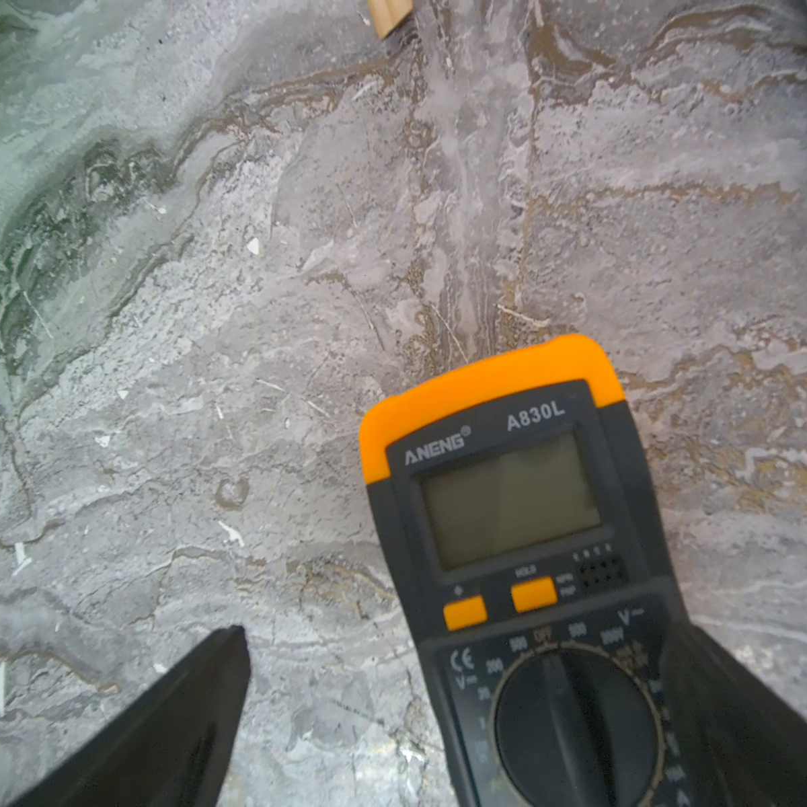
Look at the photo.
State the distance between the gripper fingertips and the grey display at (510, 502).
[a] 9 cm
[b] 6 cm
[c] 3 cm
c
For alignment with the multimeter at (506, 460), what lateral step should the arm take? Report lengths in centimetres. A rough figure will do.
Right by 1 cm
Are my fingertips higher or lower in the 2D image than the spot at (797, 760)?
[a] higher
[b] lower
a
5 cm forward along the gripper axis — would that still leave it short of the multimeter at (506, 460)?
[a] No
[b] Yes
a
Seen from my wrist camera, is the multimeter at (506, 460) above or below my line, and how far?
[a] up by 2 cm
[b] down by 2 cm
a
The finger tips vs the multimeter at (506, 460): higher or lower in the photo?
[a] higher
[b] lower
b
